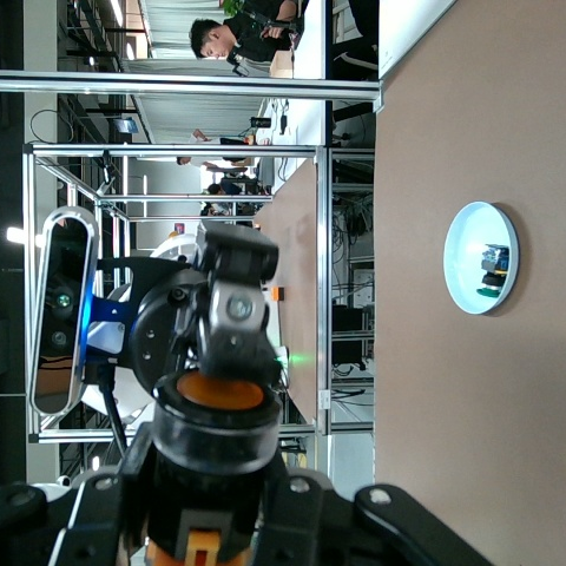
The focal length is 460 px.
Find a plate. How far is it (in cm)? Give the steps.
Position in the image: (479, 226)
Edges: (481, 202), (481, 313)
Size in the image = 313 − 202 = 111 px
Physical size ≈ 18.1 cm
Depth = focal length × physical size ÷ size in the image = 460 × 18.1 ÷ 111 = 75.0 cm
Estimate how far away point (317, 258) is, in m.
1.899
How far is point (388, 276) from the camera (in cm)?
115.4
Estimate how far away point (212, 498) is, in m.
0.125
